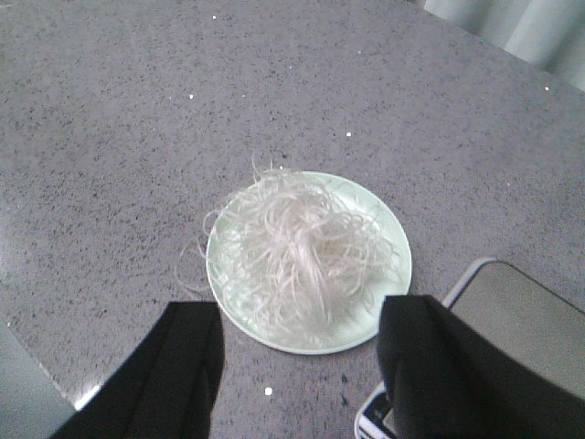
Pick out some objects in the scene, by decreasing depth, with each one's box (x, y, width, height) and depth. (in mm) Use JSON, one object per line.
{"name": "pale green plate", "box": [207, 172, 204, 183], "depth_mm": 373}
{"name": "white string pile", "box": [215, 169, 184, 178], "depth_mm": 334}

